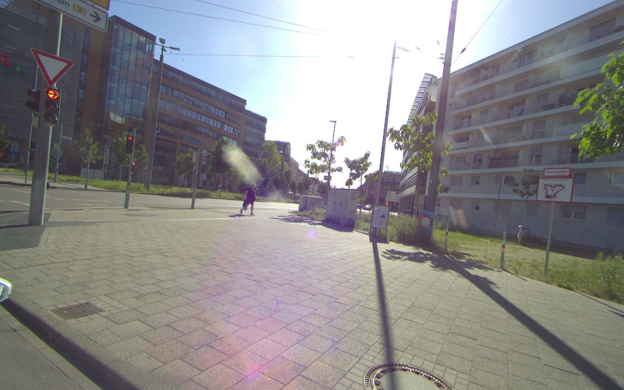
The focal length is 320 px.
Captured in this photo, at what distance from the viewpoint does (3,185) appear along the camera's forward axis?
17766mm

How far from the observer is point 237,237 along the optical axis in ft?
29.4

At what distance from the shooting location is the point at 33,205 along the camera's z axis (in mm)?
11819

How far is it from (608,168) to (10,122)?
241ft

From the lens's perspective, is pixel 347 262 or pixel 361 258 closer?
pixel 347 262

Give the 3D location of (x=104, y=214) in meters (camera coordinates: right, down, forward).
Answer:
(-7.38, 0.37, 11.34)

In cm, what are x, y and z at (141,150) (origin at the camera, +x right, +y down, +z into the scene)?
(-3107, -921, 5790)

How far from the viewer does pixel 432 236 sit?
11.8 m

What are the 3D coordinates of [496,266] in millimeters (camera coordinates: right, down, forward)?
(5036, 1654, 8845)

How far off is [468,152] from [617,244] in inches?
736

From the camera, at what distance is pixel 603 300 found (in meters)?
6.29

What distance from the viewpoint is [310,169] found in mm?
25318

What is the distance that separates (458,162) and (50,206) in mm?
45673

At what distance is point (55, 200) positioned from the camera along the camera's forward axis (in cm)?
1422

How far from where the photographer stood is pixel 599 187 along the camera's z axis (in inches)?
1121

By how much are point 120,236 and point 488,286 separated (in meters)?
8.04

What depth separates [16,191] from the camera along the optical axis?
49.3 ft

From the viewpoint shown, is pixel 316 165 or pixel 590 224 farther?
pixel 590 224

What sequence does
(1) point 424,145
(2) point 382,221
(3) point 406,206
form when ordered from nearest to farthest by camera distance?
(2) point 382,221 → (1) point 424,145 → (3) point 406,206

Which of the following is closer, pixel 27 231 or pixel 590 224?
pixel 27 231

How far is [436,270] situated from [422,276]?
105 centimetres

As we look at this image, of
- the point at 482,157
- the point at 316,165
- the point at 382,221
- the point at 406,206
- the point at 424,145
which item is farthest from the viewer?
the point at 406,206

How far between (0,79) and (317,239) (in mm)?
59937
